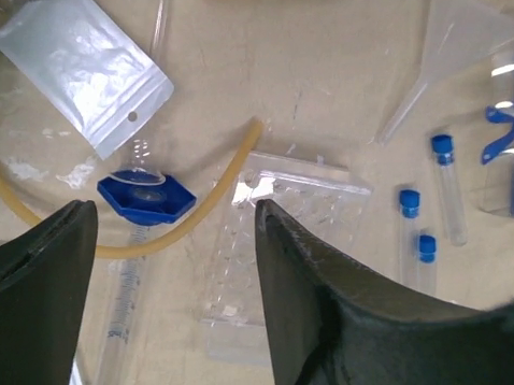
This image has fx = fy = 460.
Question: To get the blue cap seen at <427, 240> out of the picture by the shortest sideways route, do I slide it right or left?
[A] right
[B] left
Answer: [A] right

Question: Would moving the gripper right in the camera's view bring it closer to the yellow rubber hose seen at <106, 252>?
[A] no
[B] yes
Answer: [A] no

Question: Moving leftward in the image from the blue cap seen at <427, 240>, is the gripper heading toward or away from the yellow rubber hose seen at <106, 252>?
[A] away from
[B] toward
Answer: [B] toward

